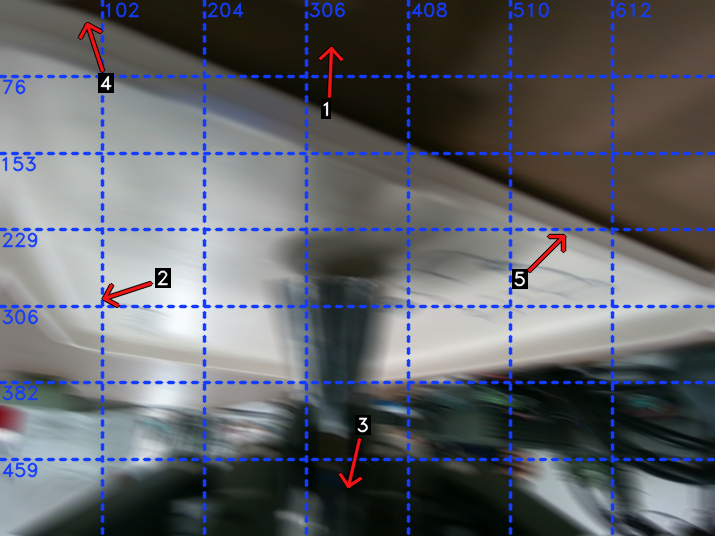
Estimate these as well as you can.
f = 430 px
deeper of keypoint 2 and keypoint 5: keypoint 2
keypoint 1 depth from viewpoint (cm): 7.1
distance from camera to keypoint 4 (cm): 6.2
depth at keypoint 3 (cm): 13.0
